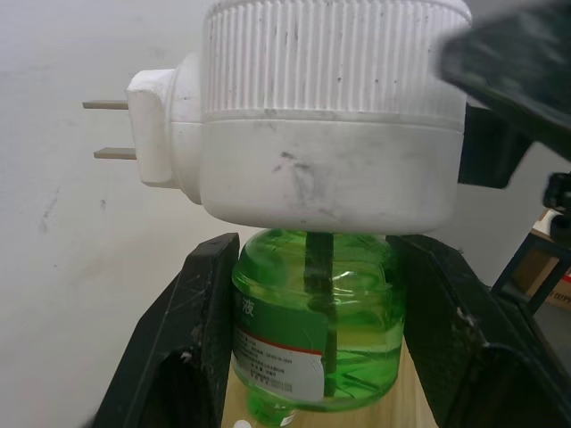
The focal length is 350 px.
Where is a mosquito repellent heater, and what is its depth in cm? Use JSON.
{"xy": [326, 116], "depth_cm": 5.6}
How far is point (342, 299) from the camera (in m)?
0.069
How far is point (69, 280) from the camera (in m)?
0.178
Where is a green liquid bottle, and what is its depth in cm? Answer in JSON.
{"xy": [312, 325], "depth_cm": 6.8}
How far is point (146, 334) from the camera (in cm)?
6.1
